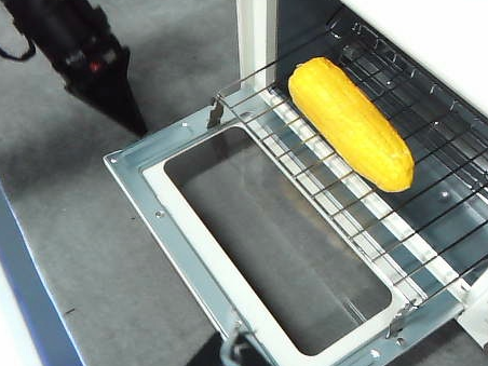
### Please tell me how long the corn is. Give it in cm.
13.1cm.

### how far apart the corn near (333,103) and the rack near (414,238)
Give it in cm.
12.4cm.

